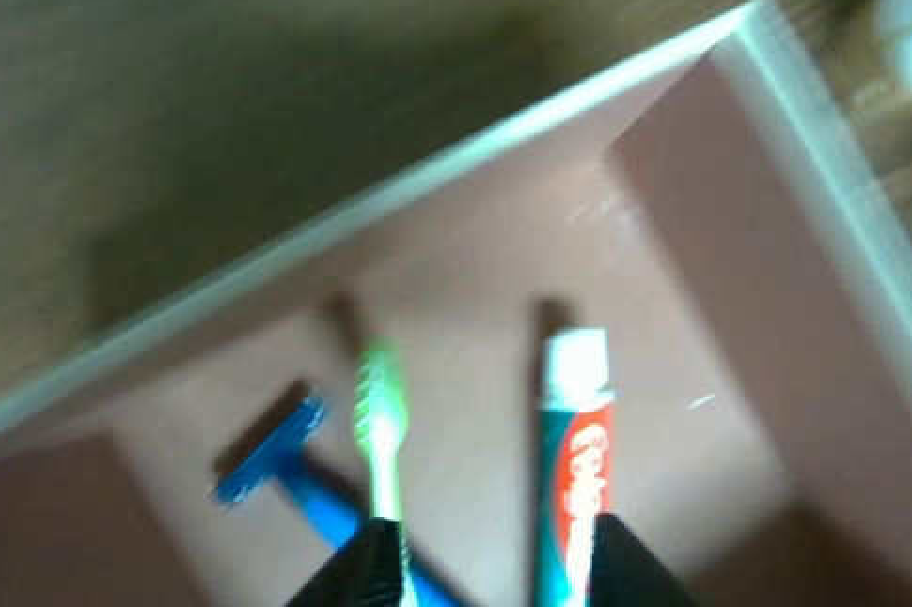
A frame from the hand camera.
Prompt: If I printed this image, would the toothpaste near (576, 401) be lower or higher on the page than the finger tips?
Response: Higher.

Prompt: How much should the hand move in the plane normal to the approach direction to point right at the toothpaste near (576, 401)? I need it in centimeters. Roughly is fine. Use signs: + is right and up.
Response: 3, -3

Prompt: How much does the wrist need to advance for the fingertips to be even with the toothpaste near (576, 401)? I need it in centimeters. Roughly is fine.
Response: 9

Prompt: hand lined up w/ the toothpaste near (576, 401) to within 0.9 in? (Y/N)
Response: N.

